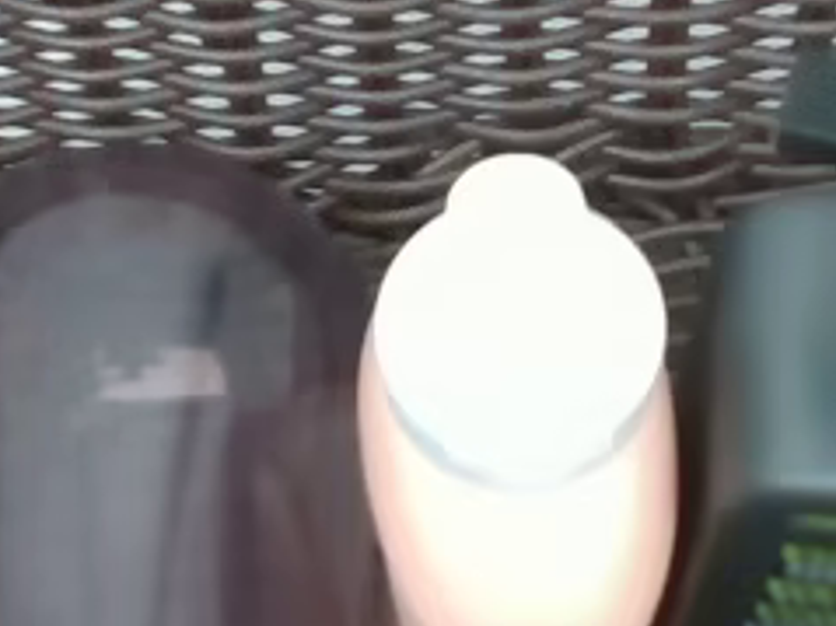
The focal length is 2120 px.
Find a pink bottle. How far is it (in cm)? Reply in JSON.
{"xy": [522, 466], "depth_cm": 20.4}
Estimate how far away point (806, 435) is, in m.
0.208
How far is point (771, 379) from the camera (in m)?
0.211
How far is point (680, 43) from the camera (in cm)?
32.3
